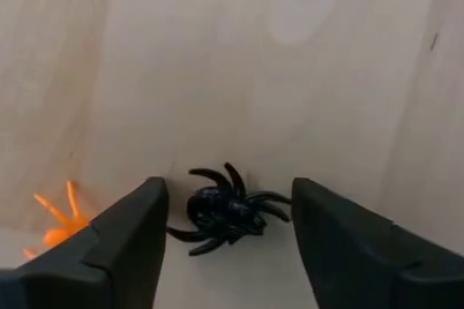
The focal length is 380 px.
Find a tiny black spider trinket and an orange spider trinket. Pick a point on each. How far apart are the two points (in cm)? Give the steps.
Tiny black spider trinket: pixel (225, 213), depth ≈ 10.8 cm
Orange spider trinket: pixel (58, 226), depth ≈ 10.9 cm
Offset in the image plane ≈ 4.9 cm
Depth offset = 10.9 − 10.8 = 0.1 cm
Total distance = √(offset in the image plane² + depth offset²) = √(4.9² + 0.1²) = 4.9 cm
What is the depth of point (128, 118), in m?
0.105
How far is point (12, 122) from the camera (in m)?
0.105
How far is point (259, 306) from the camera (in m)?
0.114
